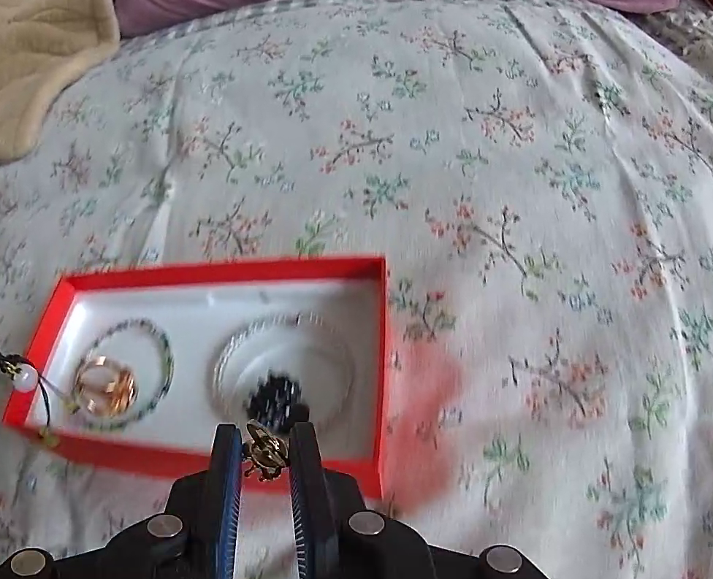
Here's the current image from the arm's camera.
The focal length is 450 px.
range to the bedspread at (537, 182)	27 cm
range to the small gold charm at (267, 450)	11 cm
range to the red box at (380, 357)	17 cm
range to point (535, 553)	15 cm
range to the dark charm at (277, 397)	17 cm
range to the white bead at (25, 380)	13 cm
